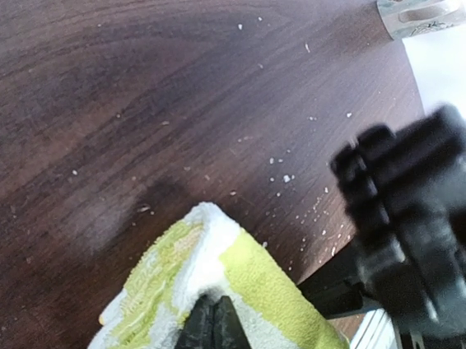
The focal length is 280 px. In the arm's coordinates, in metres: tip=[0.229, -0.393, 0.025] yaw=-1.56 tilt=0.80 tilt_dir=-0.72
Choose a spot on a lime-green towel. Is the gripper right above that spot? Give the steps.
Lime-green towel: pixel (207, 255)
Spot straight below the gripper: (183, 292)
Gap right in the picture ≈ -0.008 m, ignoring height (the point only appears right of the landing spot because of the viewpoint)
Gap up in the picture ≈ 0.023 m
Picture right, in the arm's axes = (cos(yaw), sin(yaw)) = (cos(-1.56), sin(-1.56)) = (0.011, -1.000)
Picture up, in the arm's axes = (-sin(yaw), cos(yaw)) = (1.000, 0.011)
Move = gap right · picture right + gap up · picture up = -0.008 · (0.011, -1.000) + 0.023 · (1.000, 0.011) = (0.023, 0.008) m
Goal = tip + move = (0.229, -0.393) + (0.023, 0.008) = (0.252, -0.385) m
Length of the move = √(0.023² + 0.008²) = 0.024 m
Lined up (within 0.02 m)? 0.024 ≥ 0.02, so no
